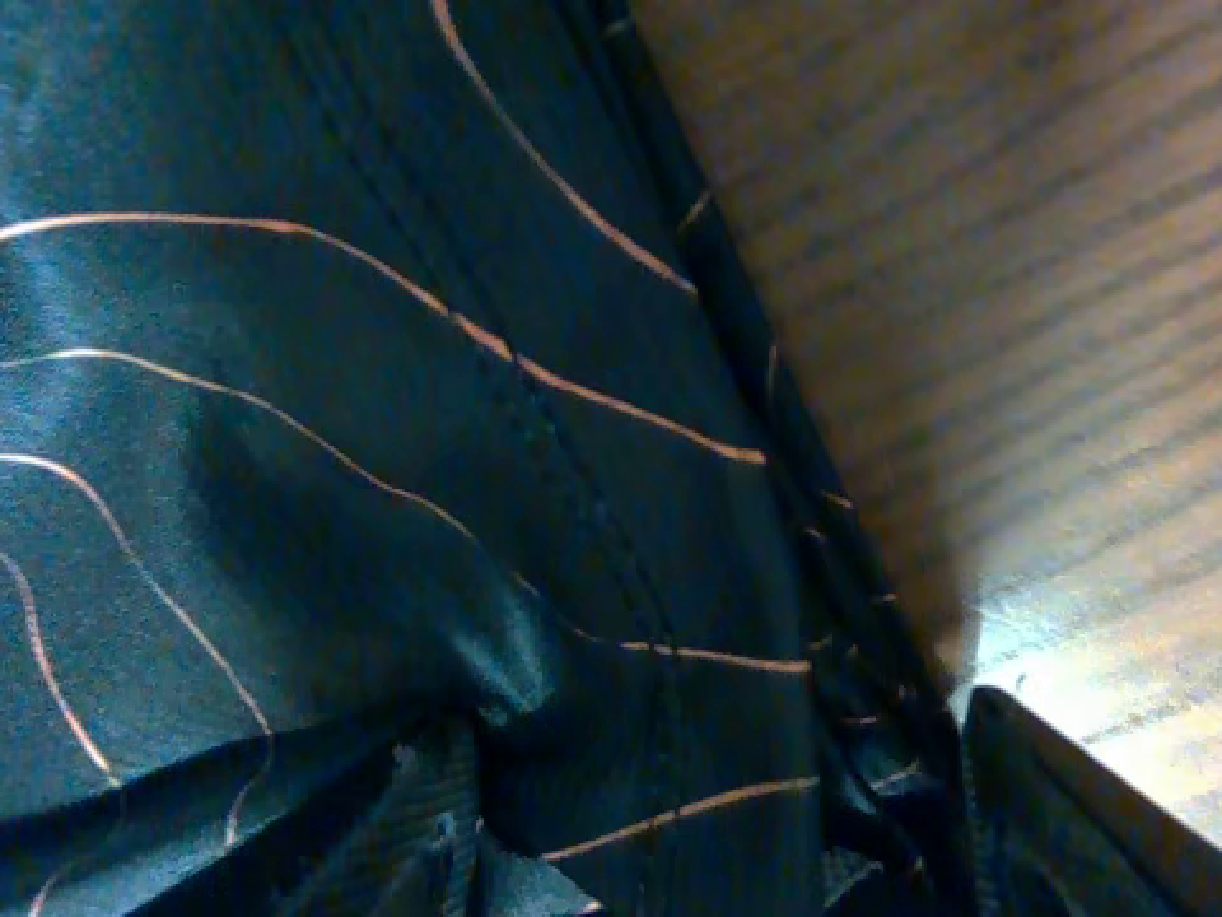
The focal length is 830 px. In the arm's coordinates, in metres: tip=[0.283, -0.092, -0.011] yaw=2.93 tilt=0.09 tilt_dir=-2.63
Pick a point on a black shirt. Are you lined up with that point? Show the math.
Black shirt: pixel (288, 383)
Spot straight below the gripper: (708, 752)
Offset right in the image ≈ -0.041 m
Offset up in the image ≈ 0.043 m
Image right, in the arm's axes = (cos(yaw), sin(yaw)) = (cos(2.93), sin(2.93)) = (-0.978, 0.210)
Image up, in the arm's axes = (-sin(yaw), cos(yaw)) = (-0.210, -0.978)
Move = offset right × image right + offset up × image up = -0.041 × (-0.978, 0.210) + 0.043 × (-0.210, -0.978) = (0.031, -0.051) m
Goal = tip + move = (0.283, -0.092) + (0.031, -0.051) = (0.314, -0.143) m
Distance to move = √(0.031² + (-0.051)²) = 0.060 m
Lined up (within 0.02 m)? 0.060 ≥ 0.02, so no
